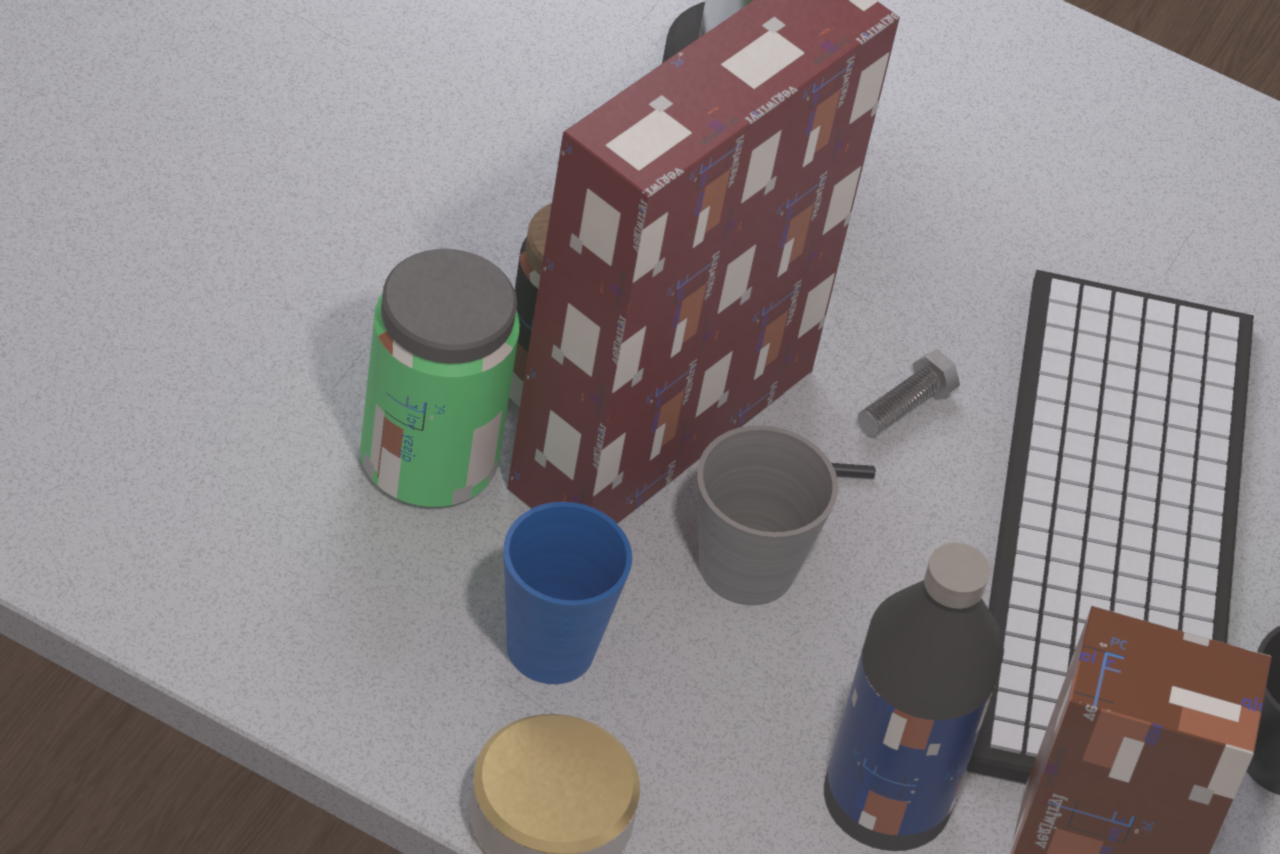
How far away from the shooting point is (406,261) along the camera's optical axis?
1.956 meters

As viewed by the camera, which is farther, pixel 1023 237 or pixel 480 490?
pixel 1023 237

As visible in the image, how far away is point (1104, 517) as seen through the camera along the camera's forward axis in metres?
2.063

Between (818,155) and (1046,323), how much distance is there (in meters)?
0.268

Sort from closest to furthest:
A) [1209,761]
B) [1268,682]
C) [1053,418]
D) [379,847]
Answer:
[1209,761] < [1268,682] < [1053,418] < [379,847]

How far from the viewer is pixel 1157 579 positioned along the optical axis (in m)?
2.036

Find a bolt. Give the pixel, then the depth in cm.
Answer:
(911, 391), 209.9 cm

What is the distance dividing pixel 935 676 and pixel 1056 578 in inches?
9.24

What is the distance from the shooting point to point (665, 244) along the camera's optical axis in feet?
6.082

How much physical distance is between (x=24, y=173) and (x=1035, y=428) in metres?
0.598

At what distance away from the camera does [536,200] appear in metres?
2.181

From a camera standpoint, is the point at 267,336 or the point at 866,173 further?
the point at 866,173

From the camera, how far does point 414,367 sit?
193.6 cm

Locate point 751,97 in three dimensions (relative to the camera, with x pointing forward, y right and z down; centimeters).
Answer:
(185.5, 5.6, -16.4)

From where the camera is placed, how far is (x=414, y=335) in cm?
192.5

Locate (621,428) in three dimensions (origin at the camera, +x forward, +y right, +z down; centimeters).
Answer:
(195.5, -1.0, 0.1)

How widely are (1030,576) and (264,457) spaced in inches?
16.64

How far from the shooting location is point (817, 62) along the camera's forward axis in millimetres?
1877

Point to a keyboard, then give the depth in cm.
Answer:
(1111, 488), 207.3 cm
